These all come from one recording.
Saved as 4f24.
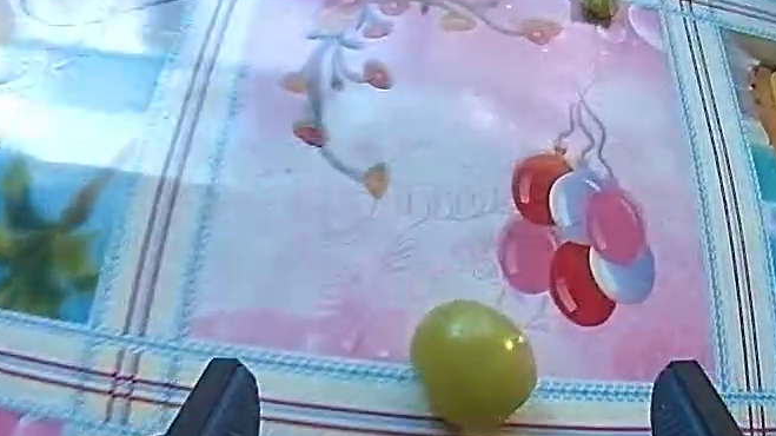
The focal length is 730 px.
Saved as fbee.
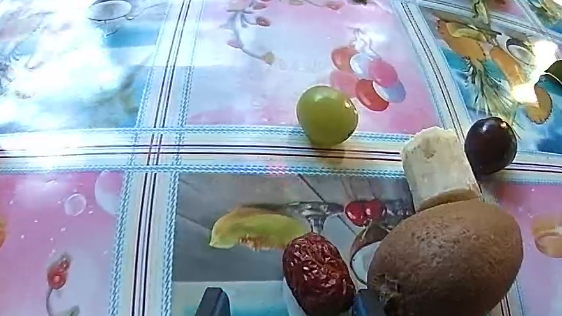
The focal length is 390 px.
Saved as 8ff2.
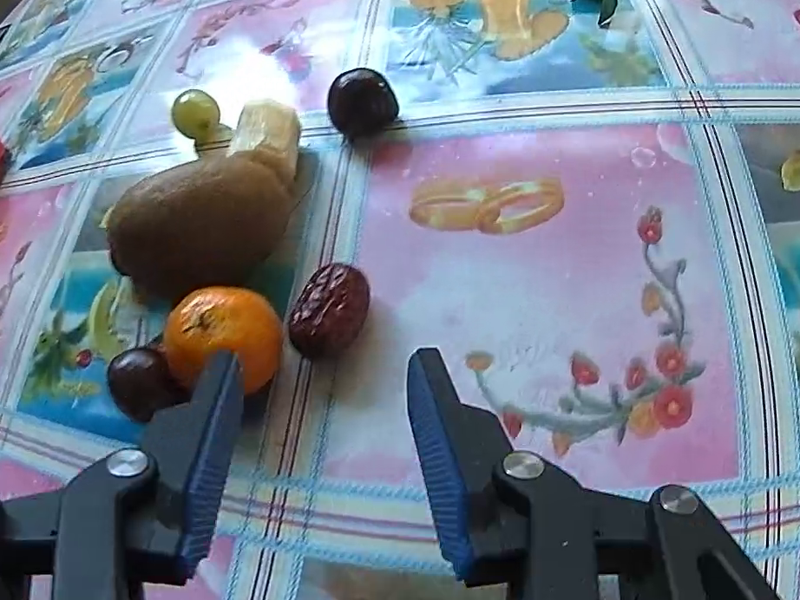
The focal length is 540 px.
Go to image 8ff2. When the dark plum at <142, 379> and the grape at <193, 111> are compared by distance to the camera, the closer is the dark plum.
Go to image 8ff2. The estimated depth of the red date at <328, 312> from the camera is fifteen centimetres.
